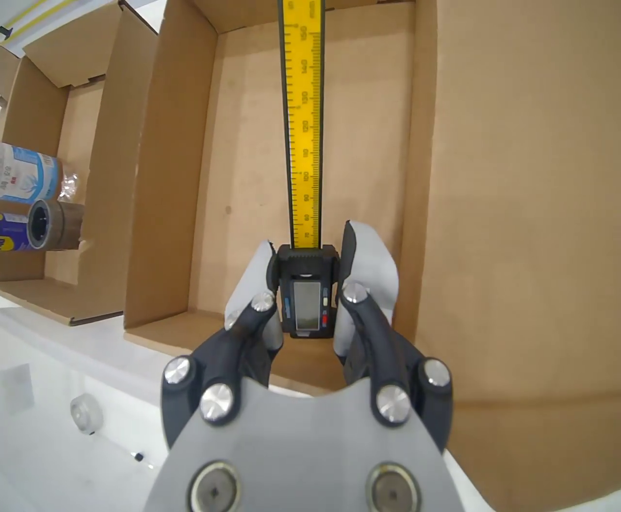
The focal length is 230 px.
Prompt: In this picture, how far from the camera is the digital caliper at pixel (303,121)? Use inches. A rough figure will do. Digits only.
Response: 4

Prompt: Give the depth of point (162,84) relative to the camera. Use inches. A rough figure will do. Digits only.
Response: 8

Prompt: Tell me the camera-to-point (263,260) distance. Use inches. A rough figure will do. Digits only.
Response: 4

